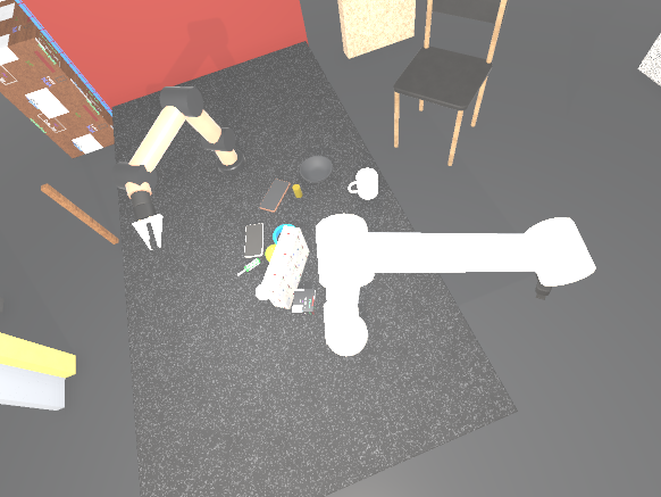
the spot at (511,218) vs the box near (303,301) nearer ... The box near (303,301).
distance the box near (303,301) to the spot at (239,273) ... 0.28 m.
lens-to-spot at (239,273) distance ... 1.33 m.
